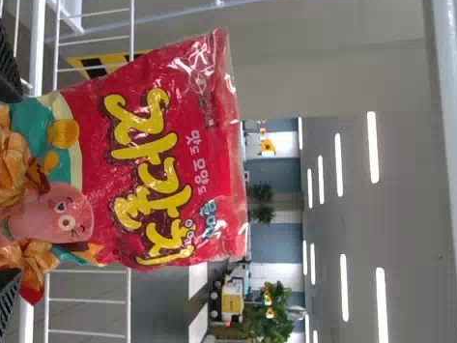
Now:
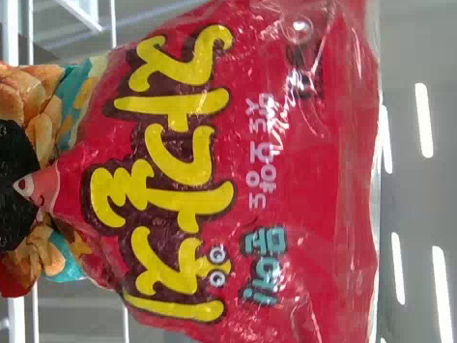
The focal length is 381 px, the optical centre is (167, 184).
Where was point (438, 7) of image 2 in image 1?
[386, 43]
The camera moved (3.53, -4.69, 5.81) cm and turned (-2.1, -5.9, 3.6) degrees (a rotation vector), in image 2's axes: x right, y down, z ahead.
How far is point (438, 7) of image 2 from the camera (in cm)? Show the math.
Same point in image 1: (386, 43)
Lens distortion: small
With the camera's turn undone = (386, 43) rotated by (2.1, 5.9, -3.6) degrees = (435, 1)
Disparity in y = 1 − 7 = -6 px, too small to triangulate
Depth ≈ 109.1 cm
